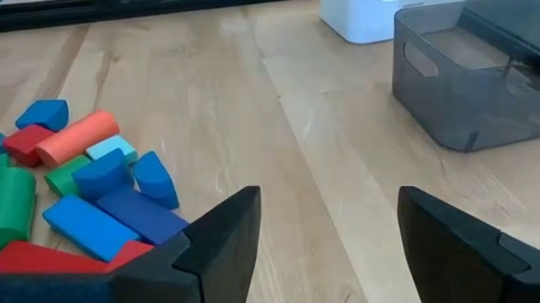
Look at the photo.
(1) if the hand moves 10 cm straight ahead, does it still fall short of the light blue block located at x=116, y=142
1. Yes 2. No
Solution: 1
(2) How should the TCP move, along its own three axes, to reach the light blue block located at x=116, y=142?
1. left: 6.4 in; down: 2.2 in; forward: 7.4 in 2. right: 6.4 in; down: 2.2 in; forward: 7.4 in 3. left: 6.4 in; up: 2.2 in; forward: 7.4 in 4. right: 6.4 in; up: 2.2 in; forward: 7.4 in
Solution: 1
